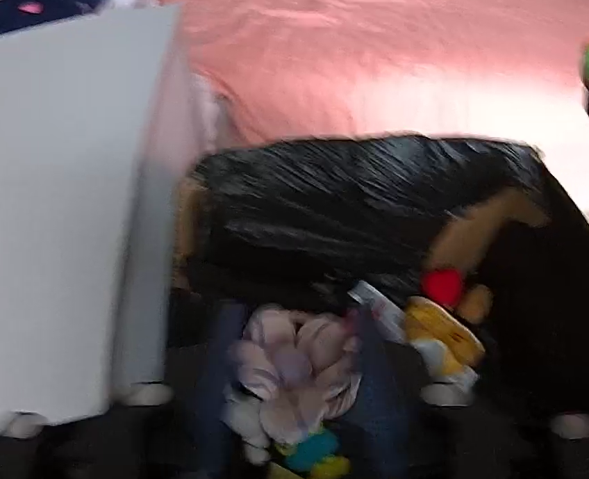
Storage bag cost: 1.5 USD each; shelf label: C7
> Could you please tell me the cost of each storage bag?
1.5 USD each
> Tell me how far into the scene the black-lined bin at (367,186) sits, measured from the camera.
about 364 millimeters
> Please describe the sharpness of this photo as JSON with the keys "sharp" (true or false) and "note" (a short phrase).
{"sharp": false, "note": "blurry overall"}
> pixel (515,115) vs pixel (91,262), which is further away
pixel (515,115)
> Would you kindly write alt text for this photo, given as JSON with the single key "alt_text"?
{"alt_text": "A blurry view down into a dark container holding colourful soft items, with a white surface on the left and pink fabric behind."}
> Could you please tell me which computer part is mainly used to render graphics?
The graphics card (GPU)
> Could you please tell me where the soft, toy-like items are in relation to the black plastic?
The soft, toy-like items are inside a container lined with the black plastic.
> Tell me the distance between pixel (522,126) and the point at (298,374).
about 896 millimeters
> the depth at the point at (298,374)?
about 113 millimeters
